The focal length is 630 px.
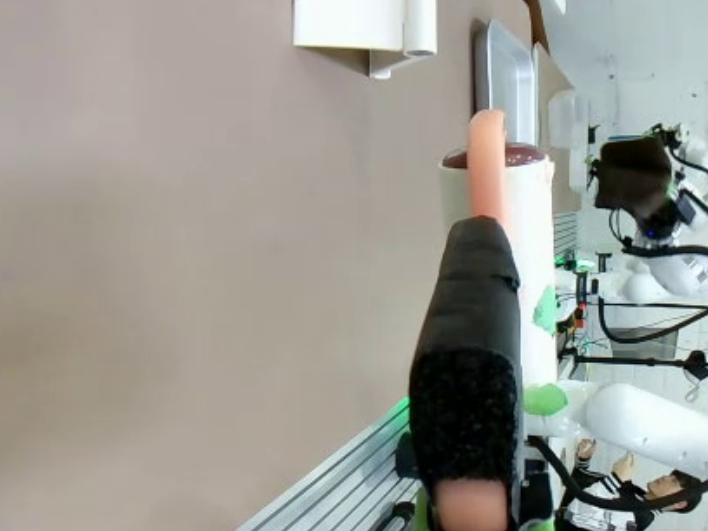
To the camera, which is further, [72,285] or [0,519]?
[72,285]

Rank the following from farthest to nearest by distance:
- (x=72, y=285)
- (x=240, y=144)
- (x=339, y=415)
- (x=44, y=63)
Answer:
(x=339, y=415) → (x=240, y=144) → (x=72, y=285) → (x=44, y=63)

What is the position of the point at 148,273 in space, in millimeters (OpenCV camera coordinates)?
(-115, 3, 340)

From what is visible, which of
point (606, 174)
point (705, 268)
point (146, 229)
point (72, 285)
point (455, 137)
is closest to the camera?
point (72, 285)

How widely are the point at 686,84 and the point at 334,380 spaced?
3461mm

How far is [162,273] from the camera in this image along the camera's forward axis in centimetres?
34.9

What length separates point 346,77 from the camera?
0.531 meters

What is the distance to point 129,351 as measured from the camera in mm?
327

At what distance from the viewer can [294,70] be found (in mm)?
461

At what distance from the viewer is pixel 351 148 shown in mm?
547

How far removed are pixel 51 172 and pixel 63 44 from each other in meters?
0.064

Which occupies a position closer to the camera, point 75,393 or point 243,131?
point 75,393

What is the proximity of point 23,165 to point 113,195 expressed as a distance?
0.195ft

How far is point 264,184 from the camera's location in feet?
1.432

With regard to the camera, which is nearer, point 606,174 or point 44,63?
point 44,63

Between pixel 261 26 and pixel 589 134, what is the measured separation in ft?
8.916

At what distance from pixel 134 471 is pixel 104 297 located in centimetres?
9.8

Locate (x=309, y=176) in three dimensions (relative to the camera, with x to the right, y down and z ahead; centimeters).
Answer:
(-3.5, -7.0, 48.9)

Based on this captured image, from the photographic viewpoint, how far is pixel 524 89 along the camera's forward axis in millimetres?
1085

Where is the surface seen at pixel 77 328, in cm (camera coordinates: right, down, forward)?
(-14.0, 2.9, 29.5)

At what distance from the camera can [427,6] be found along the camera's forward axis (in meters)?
0.463

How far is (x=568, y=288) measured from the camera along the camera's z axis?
83.35 inches

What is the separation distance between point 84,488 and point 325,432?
0.255 m
